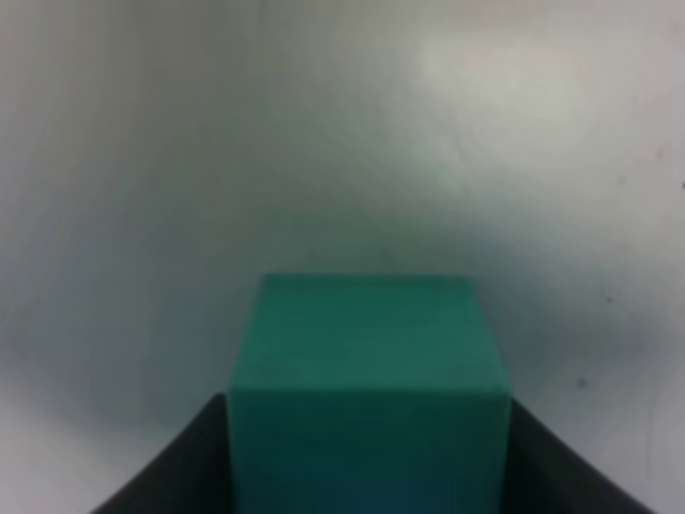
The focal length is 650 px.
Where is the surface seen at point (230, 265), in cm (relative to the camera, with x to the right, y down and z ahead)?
(-2.4, 0.2, 13.9)

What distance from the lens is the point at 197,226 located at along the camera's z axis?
136mm

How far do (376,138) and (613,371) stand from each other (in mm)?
75

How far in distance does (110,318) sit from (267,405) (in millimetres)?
63

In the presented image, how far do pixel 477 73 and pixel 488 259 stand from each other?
3.8 cm

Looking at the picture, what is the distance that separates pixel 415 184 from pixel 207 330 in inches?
2.25

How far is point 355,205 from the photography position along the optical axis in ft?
0.43

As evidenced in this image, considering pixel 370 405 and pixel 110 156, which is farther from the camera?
pixel 110 156

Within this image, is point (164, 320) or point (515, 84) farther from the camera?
point (164, 320)

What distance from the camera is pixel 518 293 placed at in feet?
0.46

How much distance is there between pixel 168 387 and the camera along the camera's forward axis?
154mm

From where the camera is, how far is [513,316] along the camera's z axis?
0.14 meters

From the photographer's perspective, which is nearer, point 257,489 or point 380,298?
point 257,489

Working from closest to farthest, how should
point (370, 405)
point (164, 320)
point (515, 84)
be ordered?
point (370, 405), point (515, 84), point (164, 320)

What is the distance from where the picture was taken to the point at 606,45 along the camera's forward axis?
0.12 metres

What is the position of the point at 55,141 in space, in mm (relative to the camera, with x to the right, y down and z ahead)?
(-56, -22, 130)

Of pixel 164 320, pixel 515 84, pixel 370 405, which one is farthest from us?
pixel 164 320

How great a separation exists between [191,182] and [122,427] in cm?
6.7

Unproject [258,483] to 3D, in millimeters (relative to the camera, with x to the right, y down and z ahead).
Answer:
(-13, 36, 102)

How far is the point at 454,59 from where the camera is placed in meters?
0.12

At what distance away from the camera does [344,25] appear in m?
0.12

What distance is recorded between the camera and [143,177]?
0.433 feet

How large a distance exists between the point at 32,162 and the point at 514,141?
0.312 feet
